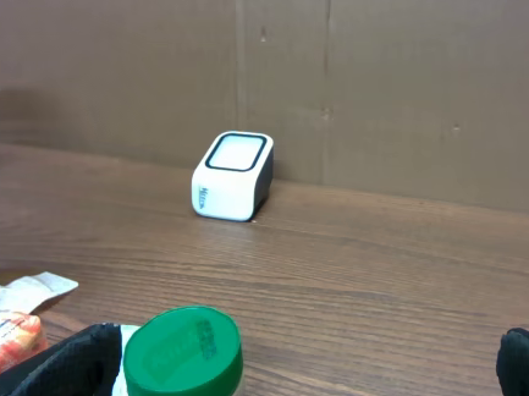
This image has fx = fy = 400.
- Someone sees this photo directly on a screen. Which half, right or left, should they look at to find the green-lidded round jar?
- Left.
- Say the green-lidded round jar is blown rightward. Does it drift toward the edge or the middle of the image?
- The middle.
